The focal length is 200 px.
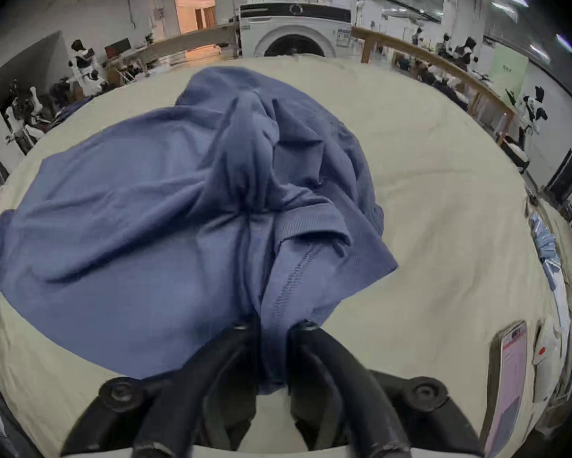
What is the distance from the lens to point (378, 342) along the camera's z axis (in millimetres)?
100

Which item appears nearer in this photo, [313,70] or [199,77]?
[199,77]

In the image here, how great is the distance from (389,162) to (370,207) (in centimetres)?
9.4

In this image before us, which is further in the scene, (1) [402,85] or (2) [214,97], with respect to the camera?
(1) [402,85]

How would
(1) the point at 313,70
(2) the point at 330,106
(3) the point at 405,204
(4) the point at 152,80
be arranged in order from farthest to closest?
(4) the point at 152,80
(1) the point at 313,70
(2) the point at 330,106
(3) the point at 405,204

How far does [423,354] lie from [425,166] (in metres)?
0.197

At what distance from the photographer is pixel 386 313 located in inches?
4.32

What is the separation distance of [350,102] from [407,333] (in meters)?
0.316

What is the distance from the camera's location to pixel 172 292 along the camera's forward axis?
3.70 inches

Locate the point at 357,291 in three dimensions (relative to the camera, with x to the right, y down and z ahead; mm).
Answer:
(42, 36, 106)

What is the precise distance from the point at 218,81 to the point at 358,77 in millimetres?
383

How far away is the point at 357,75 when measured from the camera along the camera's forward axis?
381mm

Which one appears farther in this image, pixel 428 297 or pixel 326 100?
pixel 326 100

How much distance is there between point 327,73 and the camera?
36.3cm

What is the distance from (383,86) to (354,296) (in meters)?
0.488

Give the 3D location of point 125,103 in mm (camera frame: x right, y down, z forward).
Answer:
(-425, -346, 337)

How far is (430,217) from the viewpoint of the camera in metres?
0.151

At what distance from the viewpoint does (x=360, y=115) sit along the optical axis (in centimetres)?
24.0

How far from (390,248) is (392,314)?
0.048 meters

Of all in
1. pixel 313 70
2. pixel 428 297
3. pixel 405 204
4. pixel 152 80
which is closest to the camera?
pixel 428 297

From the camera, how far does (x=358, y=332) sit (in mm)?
104

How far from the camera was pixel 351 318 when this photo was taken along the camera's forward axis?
0.109 m

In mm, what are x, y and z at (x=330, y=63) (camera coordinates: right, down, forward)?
(143, -490, 445)
